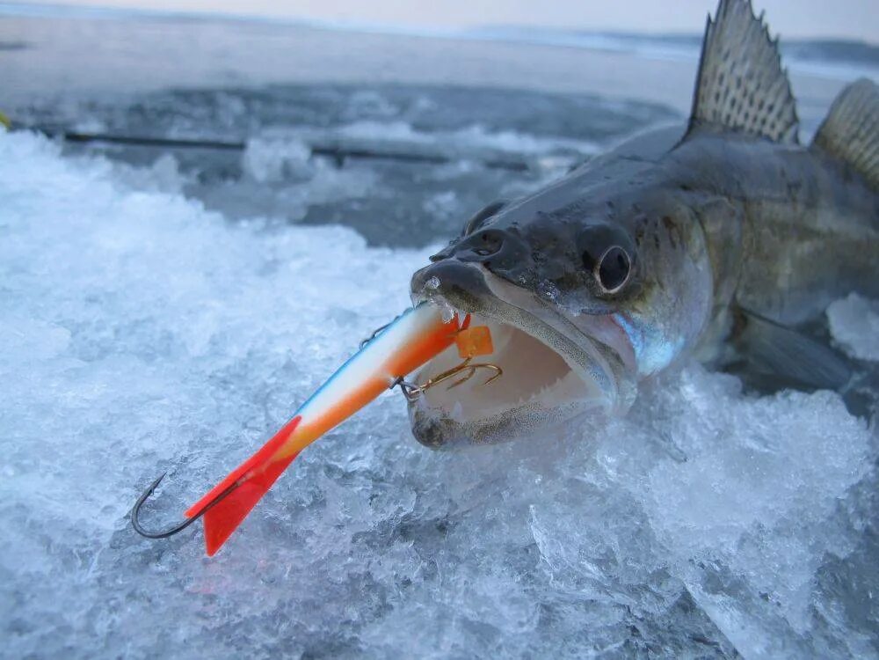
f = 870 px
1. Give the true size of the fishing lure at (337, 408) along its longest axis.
9.7 cm, roughly.
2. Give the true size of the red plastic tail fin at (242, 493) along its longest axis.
It comes to about 3.8 cm.
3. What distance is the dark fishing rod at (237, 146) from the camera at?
The camera is 63.9 cm from the dark fishing rod at (237, 146).
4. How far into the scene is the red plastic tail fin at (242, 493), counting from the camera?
Around 20.9 cm.
